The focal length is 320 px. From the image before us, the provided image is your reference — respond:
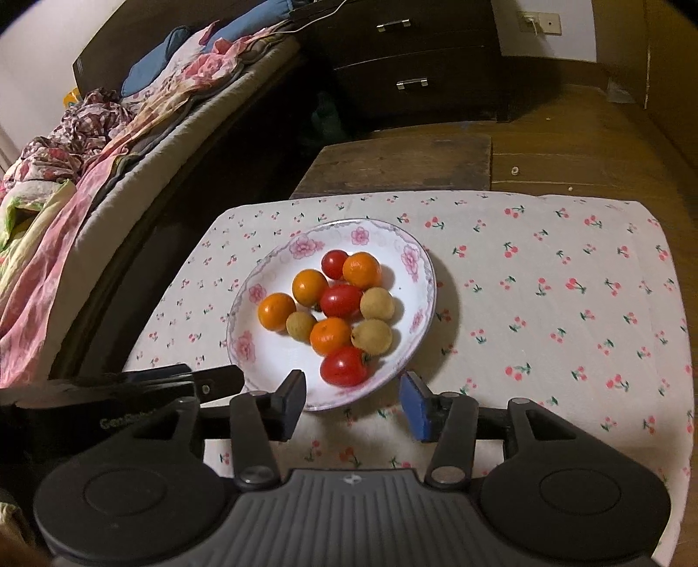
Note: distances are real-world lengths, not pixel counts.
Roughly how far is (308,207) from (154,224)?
0.836 feet

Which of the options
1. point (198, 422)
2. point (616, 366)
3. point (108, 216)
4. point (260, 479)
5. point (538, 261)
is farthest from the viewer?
point (108, 216)

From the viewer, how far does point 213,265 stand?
404 mm

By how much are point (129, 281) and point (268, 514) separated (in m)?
0.463

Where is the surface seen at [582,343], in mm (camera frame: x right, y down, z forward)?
(173, 30, 198)

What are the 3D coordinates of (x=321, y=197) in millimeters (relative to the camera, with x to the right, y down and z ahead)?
(-39, -135, 400)

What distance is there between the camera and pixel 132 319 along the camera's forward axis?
0.389 metres

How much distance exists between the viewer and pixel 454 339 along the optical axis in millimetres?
242

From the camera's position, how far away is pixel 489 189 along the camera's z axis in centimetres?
33.5

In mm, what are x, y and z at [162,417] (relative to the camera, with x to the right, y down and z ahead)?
(-51, 31, 74)

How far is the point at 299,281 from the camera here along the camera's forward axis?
0.927ft

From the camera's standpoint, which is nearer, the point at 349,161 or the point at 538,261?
the point at 538,261

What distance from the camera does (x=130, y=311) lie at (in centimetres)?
38.7

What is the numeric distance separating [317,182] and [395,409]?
0.347 metres

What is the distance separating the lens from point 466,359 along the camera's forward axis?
0.230m

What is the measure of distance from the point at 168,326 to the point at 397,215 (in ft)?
1.003

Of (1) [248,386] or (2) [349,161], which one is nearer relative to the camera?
(1) [248,386]

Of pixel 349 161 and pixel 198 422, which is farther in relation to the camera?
pixel 349 161

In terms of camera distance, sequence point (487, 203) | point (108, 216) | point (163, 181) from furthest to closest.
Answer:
point (163, 181), point (108, 216), point (487, 203)

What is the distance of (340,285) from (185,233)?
357mm

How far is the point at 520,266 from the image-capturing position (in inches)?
9.95

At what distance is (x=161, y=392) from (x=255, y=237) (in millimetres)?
313

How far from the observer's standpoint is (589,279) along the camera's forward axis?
22.0cm
